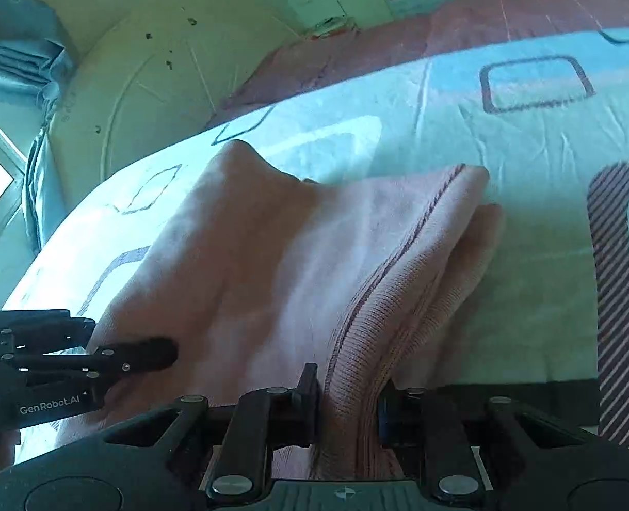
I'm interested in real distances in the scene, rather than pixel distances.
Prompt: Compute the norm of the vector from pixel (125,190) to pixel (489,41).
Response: 1.023 meters

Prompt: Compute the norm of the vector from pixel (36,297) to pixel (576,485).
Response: 0.817 meters

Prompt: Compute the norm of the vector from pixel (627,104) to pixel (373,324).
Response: 0.291 meters

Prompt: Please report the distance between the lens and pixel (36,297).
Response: 0.608 meters

